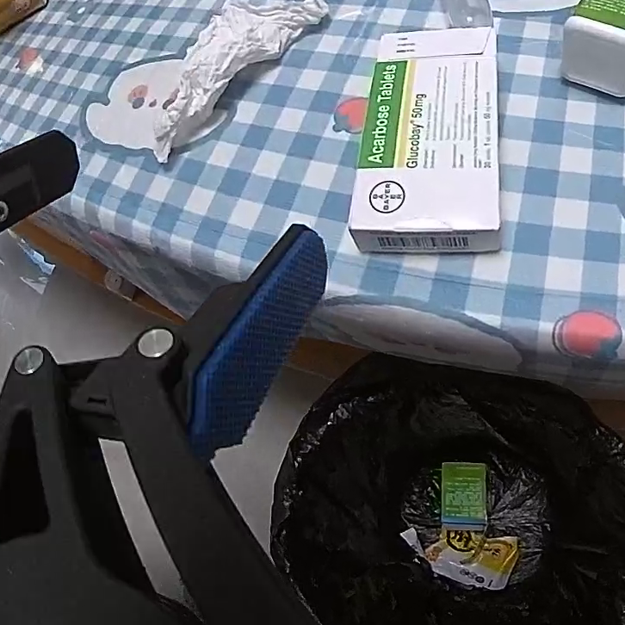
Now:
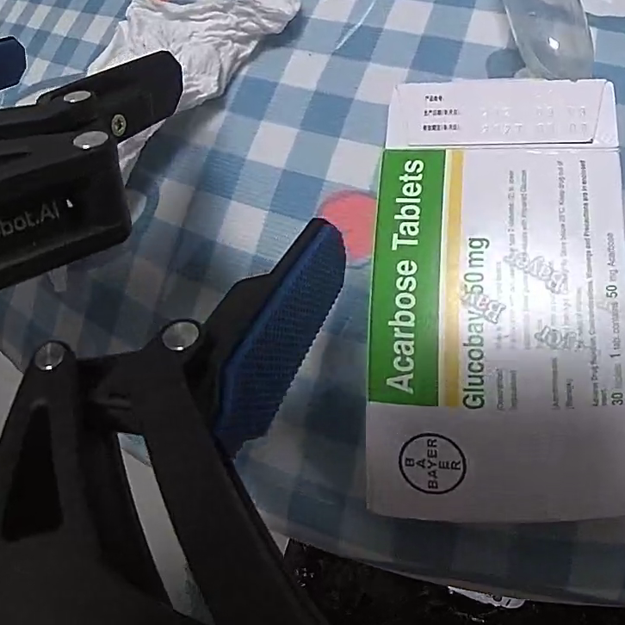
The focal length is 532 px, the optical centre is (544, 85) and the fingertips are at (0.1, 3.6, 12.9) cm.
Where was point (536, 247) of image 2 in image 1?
[449, 97]
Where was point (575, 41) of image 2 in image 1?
[486, 23]
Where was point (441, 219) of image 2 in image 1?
[403, 87]
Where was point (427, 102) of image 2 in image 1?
[398, 41]
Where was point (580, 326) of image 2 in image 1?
[469, 130]
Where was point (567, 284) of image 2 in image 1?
[464, 112]
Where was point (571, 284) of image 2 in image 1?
[466, 112]
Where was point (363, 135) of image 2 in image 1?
[364, 72]
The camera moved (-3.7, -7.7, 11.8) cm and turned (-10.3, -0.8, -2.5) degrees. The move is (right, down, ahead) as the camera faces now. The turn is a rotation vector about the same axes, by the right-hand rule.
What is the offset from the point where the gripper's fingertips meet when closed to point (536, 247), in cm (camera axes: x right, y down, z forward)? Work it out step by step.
In image 1: (449, 97)
Lens distortion: small
Corrected for the turn = (449, 97) rotated by (10.3, 0.8, 2.5) degrees = (457, -3)
Parallax in y = -3 - 247 = -250 px
Pixels from centre = -3 - 85 = -88 px
Depth = (focal length · move down - pixels from centre · move ahead) / parallax = (532 · (-7.7) - (-88) · 11.8) / (-250) = (-4096.4 - (-1038.4)) / (-250) = -3058 / (-250) = 12.2 cm
Right of the camera = (x - centre x) · depth / focal length = (536 - 544) · 12.2 / 532 = -0.2 cm
Down from the camera = (y - centre y) · depth / focal length = (247 - 85) · 12.2 / 532 = 3.7 cm
Offset = (right, down, depth) - fingertips = (-0.2, 3.7, 12.2) - (0.1, 3.6, 12.9) = (-0.3, 0.1, -0.7) cm
If I closed now, would that point be between the fingertips? yes
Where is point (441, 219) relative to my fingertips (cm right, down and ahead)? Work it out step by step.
In image 1: (403, 87)
Lens distortion: small
Corrected for the turn = (403, 87) rotated by (10.3, 0.8, 2.5) degrees = (411, -16)
Parallax in y = -16 - 219 = -235 px
Pixels from centre = -16 - 85 = -101 px
Depth = (focal length · move down - pixels from centre · move ahead) / parallax = (532 · (-7.7) - (-101) · 11.8) / (-235) = (-4096.4 - (-1191.8)) / (-235) = -2904.6 / (-235) = 12.4 cm
Right of the camera = (x - centre x) · depth / focal length = (441 - 544) · 12.4 / 532 = -2.4 cm
Down from the camera = (y - centre y) · depth / focal length = (219 - 85) · 12.4 / 532 = 3.1 cm
Offset = (right, down, depth) - fingertips = (-2.4, 3.1, 12.4) - (0.1, 3.6, 12.9) = (-2.5, -0.5, -0.5) cm
If I closed now, would that point be between the fingertips? maybe
